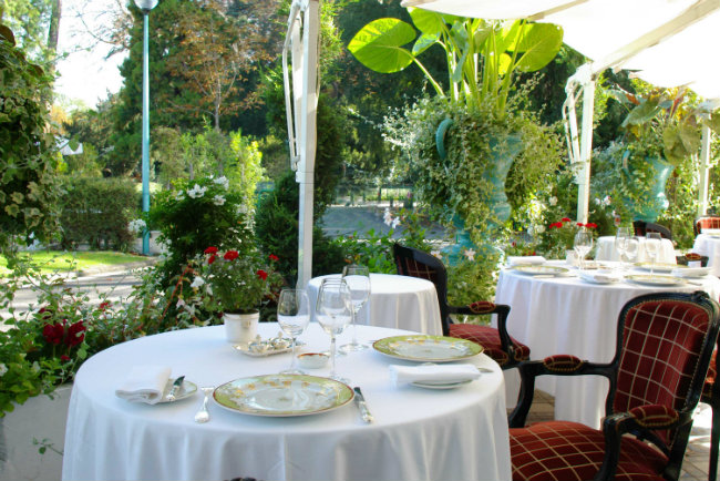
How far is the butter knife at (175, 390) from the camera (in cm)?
142.1
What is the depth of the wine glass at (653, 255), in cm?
420.3
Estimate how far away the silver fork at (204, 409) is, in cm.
130.5
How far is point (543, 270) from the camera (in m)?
3.81
